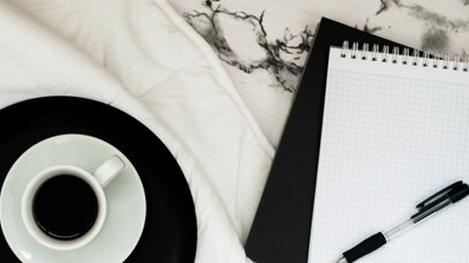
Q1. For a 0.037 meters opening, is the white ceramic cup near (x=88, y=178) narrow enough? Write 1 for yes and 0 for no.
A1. 0

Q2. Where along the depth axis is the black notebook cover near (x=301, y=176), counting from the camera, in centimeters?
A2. Around 96.1 centimeters.

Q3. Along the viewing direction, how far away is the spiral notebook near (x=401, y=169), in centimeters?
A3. Roughly 96.3 centimeters.

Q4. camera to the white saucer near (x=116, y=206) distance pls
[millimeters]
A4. Maybe 897 millimeters.

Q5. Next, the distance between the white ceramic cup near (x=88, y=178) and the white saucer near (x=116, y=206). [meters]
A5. I'd say 0.047 meters.

